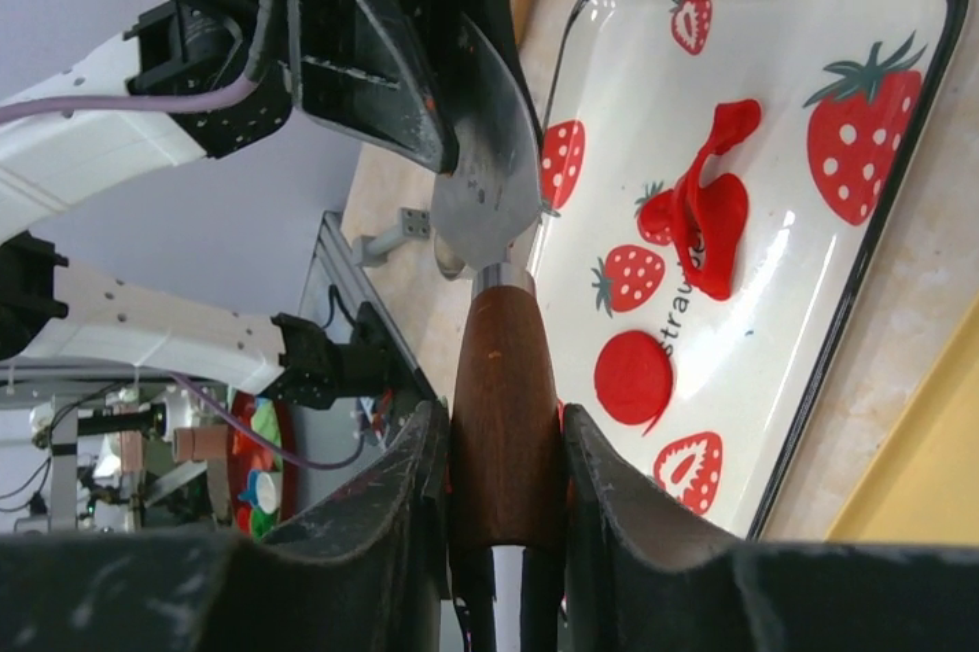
The width across the handle @ x=507, y=460 works out to 2.3 cm.
